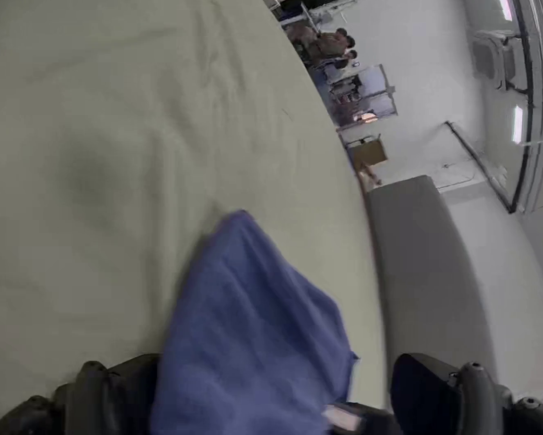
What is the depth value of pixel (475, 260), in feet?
16.5 ft

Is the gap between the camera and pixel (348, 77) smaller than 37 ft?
yes

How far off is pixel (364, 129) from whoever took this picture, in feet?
22.4 ft

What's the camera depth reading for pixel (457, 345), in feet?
2.1 ft

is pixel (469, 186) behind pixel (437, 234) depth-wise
yes

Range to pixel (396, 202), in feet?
4.3 ft

